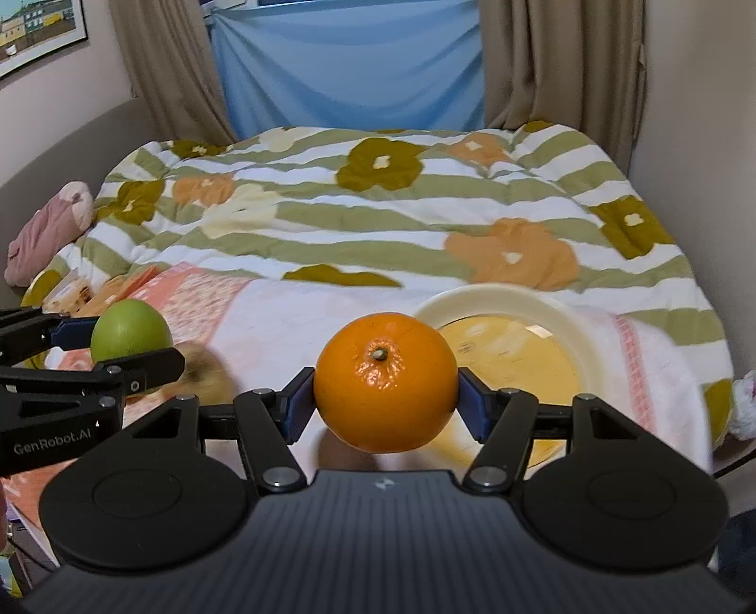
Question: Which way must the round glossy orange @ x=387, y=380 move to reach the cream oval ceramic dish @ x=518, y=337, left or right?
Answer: Right

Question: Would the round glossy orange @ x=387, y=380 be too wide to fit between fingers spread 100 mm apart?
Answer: No

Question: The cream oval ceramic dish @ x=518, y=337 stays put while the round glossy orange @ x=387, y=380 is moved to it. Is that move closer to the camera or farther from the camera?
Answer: Farther

